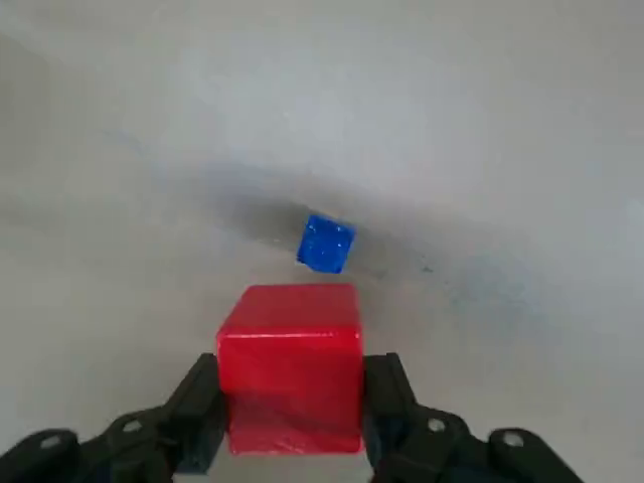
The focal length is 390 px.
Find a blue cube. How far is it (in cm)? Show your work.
Pixel: (327, 240)
Edges: (316, 270), (334, 220)
Apparent size = √((334 − 316)² + (270 − 220)²) = 53 px
True size ≈ 3.3 cm
Distance from the camera = focal length × true size ÷ apparent size = 390 × 3.3 ÷ 53 = 24.3 cm
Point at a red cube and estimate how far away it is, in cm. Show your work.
Pixel: (289, 341)
Edges: (219, 369), (362, 369)
Apparent size = 362 − 219 = 143 px
True size ≈ 4.3 cm
Distance from the camera = focal length × true size ÷ apparent size = 390 × 4.3 ÷ 143 = 11.7 cm
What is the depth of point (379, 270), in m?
0.29
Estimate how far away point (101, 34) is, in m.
0.26
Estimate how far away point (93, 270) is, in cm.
29.3
